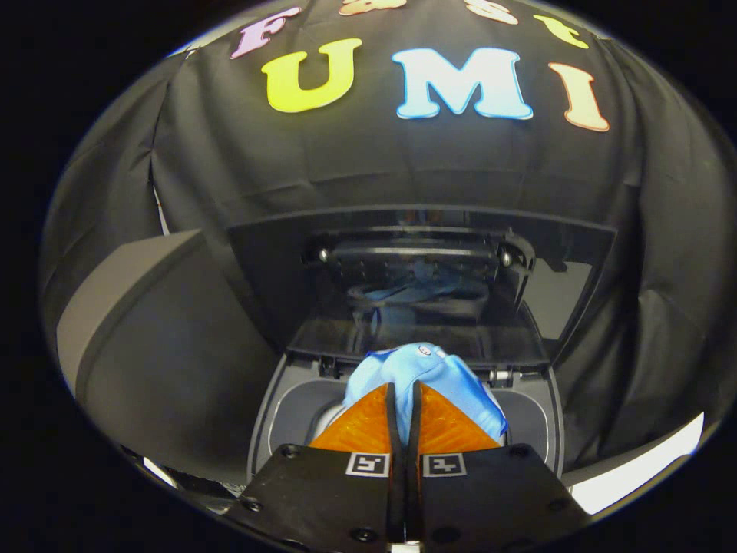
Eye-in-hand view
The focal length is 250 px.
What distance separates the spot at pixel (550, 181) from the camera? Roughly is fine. About 50 cm from the camera.
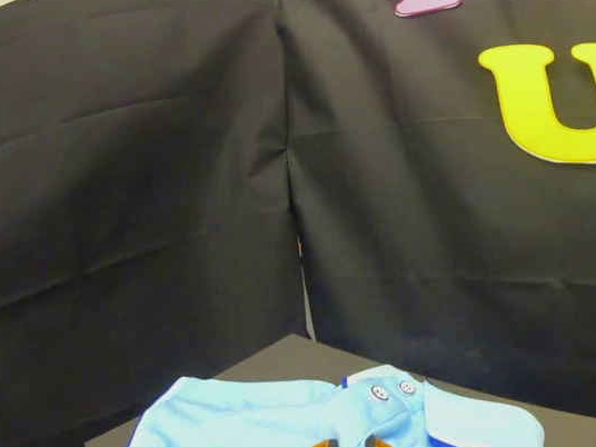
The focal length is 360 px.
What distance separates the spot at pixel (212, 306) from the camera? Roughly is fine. About 78 cm from the camera.
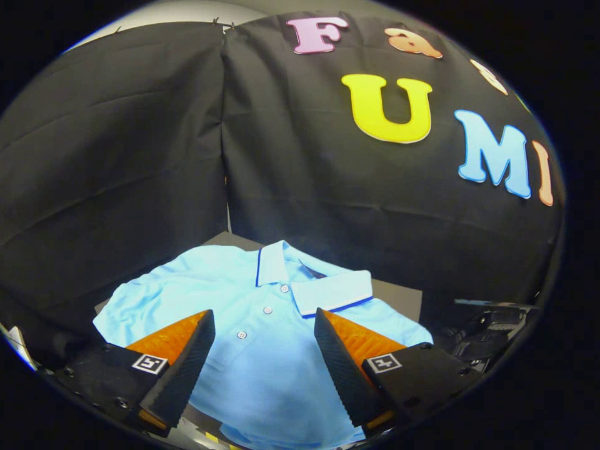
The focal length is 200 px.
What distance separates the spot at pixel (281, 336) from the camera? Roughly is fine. About 16 cm from the camera.
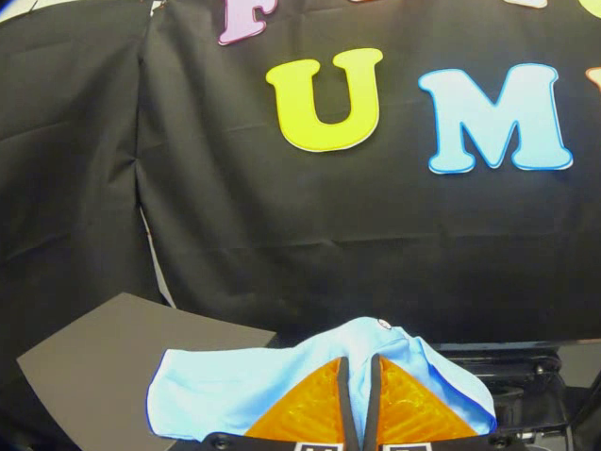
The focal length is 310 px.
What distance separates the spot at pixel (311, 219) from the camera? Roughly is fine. About 86 cm from the camera.
